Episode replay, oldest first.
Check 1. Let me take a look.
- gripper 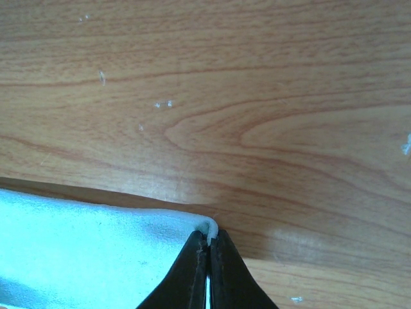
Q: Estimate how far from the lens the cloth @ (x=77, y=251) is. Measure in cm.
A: Around 10.6 cm
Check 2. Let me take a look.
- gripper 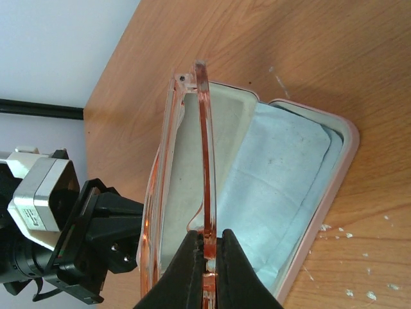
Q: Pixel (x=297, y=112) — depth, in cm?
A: Around 17.8 cm
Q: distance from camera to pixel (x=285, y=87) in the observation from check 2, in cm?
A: Around 19.1 cm
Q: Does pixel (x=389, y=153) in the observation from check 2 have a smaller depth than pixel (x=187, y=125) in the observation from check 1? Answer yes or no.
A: No
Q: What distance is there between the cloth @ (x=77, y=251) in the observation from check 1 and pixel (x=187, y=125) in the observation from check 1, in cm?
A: Around 7.3 cm
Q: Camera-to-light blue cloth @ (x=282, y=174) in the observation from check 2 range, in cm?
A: Around 18.0 cm
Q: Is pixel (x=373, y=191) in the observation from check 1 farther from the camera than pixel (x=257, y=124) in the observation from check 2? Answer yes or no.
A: No
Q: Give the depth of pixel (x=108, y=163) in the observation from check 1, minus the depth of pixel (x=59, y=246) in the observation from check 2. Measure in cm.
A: -9.8 cm
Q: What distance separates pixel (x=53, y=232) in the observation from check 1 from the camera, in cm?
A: Around 10.5 cm
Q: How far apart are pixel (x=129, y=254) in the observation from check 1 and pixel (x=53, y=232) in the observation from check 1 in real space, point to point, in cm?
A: Around 3.4 cm
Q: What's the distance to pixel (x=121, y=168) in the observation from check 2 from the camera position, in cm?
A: Around 46.9 cm
